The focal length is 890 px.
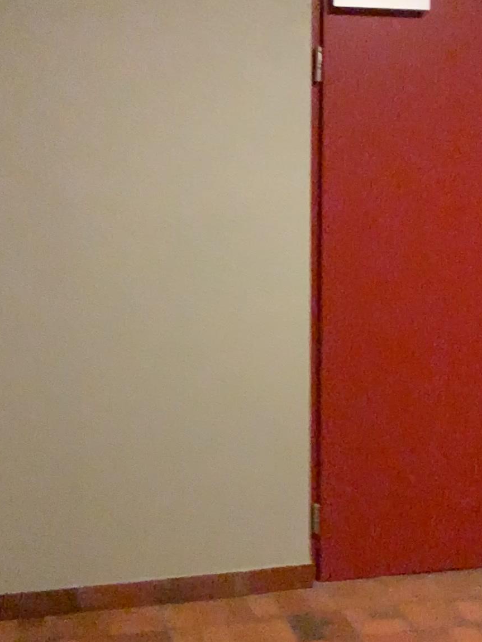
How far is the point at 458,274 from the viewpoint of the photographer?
3.32 metres

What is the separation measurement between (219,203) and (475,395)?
1.24 meters

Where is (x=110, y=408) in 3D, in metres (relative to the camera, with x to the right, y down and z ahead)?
(-0.45, 0.30, 3.10)

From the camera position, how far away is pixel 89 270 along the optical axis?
3.02m

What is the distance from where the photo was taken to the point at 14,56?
9.47 ft

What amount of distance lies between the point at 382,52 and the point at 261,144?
55 cm

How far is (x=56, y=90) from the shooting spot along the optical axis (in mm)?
2922

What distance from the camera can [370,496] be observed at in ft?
11.0

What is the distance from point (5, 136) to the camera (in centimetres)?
291

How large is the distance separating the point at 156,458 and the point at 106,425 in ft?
0.71

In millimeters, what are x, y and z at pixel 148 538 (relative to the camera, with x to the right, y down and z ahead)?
(-334, 784, 3193)

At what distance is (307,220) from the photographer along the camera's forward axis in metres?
3.15

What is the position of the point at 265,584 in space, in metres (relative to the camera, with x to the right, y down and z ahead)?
(0.09, 0.98, 3.28)

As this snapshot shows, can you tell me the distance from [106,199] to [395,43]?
115 centimetres

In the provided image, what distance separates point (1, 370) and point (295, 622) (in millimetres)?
1313

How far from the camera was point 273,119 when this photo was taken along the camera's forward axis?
10.1 feet

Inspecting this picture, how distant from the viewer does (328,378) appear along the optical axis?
129 inches
